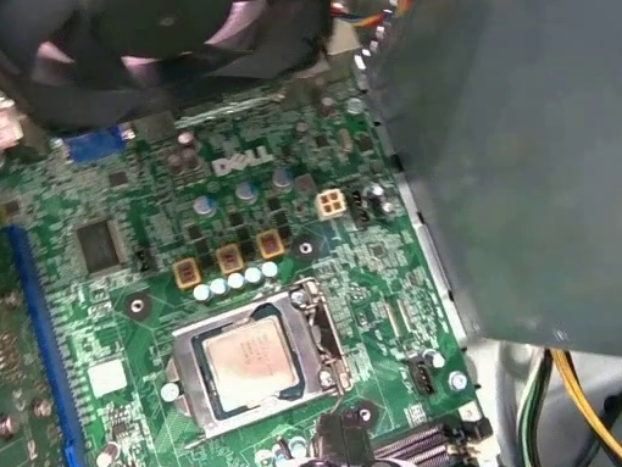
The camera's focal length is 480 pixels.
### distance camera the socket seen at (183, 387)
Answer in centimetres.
19.7 cm

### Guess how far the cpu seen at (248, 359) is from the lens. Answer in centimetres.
19.8 cm

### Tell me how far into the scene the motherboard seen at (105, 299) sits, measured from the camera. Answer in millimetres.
202 mm

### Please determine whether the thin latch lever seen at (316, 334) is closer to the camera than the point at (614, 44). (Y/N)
N

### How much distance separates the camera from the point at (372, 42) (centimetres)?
21.7 cm

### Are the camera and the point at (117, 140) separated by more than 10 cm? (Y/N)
Y

